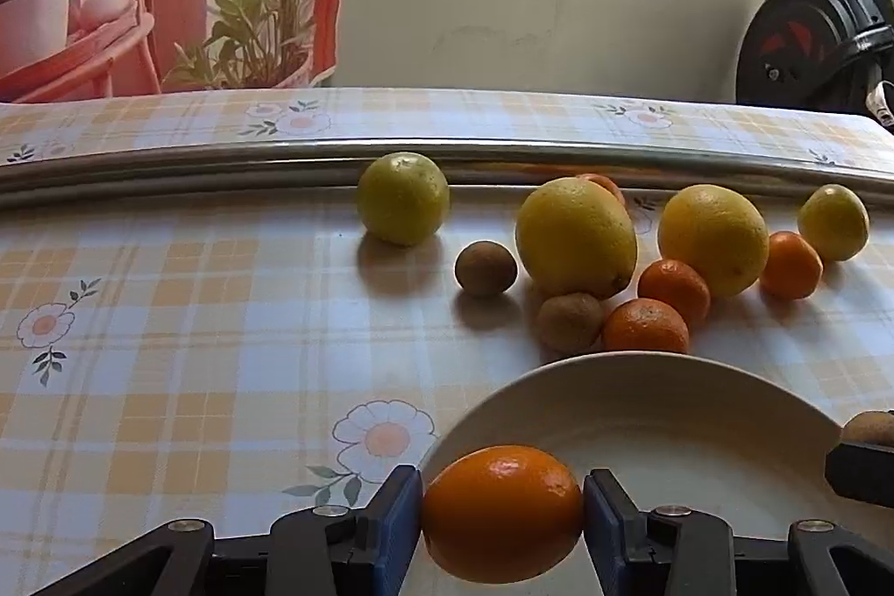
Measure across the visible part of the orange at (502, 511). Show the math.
Real span ≈ 2.9 cm
Endpoints: (502, 446), (502, 583)
Apparent span = 583 - 446 = 137 px
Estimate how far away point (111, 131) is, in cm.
39.2
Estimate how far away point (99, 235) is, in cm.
30.8
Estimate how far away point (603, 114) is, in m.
0.497
